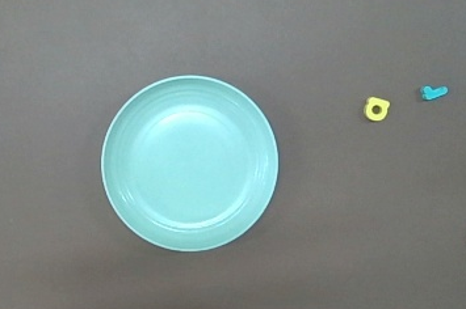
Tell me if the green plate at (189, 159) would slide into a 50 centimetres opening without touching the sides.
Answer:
yes
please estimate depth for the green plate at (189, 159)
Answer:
Roughly 58.7 centimetres.
